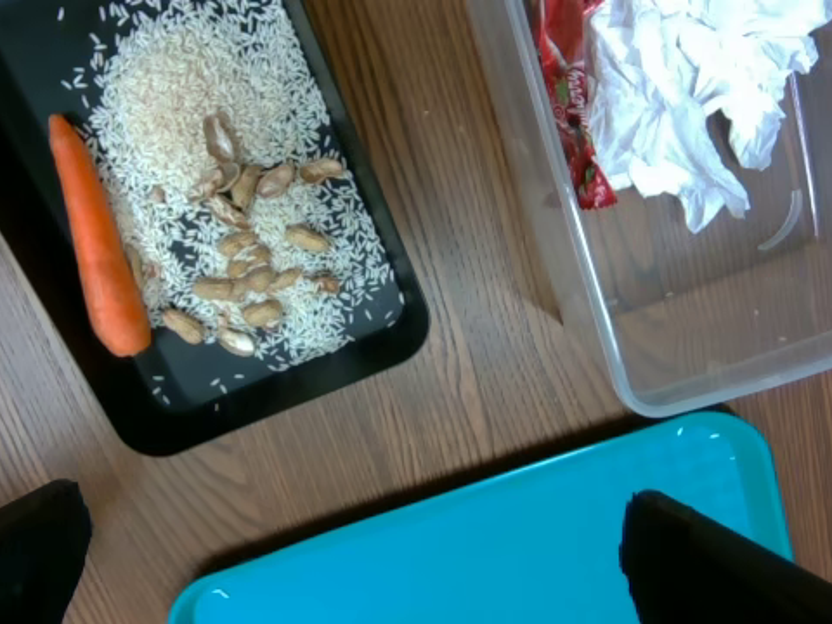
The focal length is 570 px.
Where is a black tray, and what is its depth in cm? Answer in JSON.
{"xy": [11, 170], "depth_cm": 30.6}
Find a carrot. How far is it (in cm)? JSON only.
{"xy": [115, 302], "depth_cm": 30.8}
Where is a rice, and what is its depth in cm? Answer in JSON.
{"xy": [207, 59], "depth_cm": 29.7}
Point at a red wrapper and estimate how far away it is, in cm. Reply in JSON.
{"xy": [560, 61], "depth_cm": 27.1}
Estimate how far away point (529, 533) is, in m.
0.381
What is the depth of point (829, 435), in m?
0.373
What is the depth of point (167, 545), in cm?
37.7
